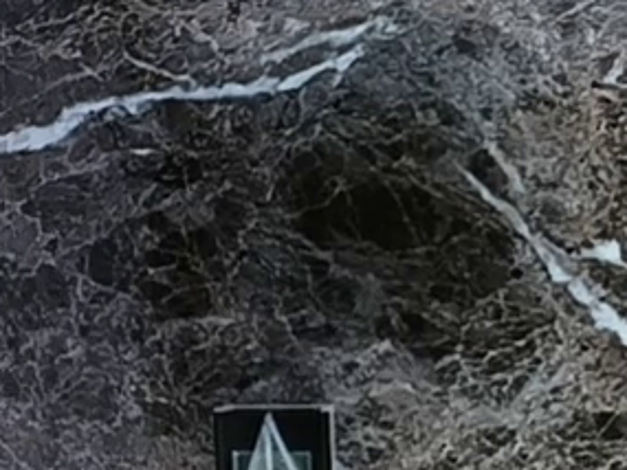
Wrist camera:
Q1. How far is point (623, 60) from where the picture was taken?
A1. About 21.3 cm.

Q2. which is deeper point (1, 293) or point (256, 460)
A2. Point (1, 293).

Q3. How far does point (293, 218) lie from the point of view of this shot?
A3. About 21.3 cm.

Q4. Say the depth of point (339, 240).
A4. About 21.1 cm.

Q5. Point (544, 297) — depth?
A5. About 20.5 cm.

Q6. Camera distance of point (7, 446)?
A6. About 20.9 cm.

